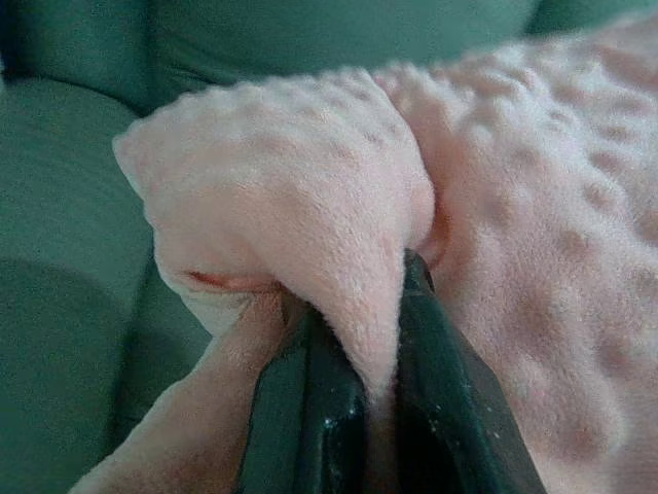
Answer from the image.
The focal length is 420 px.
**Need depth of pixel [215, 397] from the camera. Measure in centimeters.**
8.0cm.

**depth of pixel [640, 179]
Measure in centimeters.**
10.4cm.

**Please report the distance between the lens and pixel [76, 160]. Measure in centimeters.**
41.7cm.

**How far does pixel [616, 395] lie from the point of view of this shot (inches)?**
3.0in.

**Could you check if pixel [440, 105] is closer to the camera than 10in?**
Yes.

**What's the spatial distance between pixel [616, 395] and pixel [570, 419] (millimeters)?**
10mm.

